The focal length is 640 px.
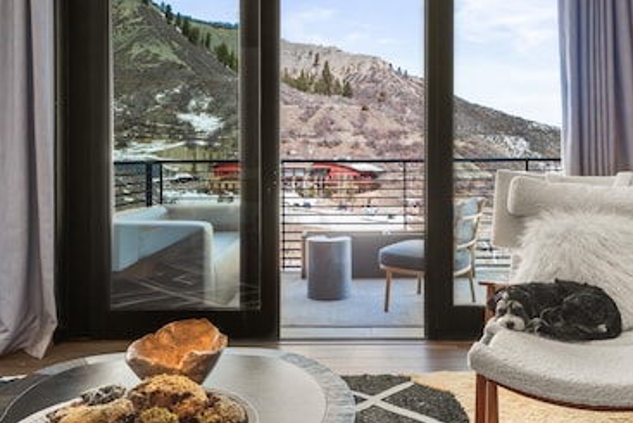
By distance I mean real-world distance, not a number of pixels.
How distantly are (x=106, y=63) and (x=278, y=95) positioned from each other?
3.08 ft

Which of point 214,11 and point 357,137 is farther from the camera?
point 357,137

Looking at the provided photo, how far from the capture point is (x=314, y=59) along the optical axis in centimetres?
685

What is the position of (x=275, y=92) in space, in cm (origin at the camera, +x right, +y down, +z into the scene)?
(-22, -63, 336)

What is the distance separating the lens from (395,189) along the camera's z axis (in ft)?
21.0

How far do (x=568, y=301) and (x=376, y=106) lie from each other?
16.1ft

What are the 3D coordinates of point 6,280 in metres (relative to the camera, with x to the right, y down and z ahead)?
(-1.52, 0.33, 3.27)

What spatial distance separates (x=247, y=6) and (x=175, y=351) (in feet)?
7.80

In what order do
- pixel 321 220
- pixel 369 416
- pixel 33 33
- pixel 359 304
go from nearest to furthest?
1. pixel 369 416
2. pixel 33 33
3. pixel 359 304
4. pixel 321 220

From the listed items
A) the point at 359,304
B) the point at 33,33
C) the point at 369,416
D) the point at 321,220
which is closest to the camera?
the point at 369,416

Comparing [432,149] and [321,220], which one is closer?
[432,149]

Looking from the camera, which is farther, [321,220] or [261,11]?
[321,220]

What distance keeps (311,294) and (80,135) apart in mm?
2143

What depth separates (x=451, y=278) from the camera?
3.41 metres

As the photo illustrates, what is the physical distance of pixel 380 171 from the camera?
21.0ft

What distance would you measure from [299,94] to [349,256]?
2609 millimetres

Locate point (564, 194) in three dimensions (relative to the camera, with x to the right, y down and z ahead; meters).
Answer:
(0.97, -0.07, 2.43)

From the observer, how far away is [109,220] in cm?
353

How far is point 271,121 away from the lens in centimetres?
340

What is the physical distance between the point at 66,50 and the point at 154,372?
104 inches

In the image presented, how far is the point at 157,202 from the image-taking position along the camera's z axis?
11.7 feet

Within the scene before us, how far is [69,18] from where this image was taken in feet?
11.4

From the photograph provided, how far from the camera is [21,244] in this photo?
3274mm
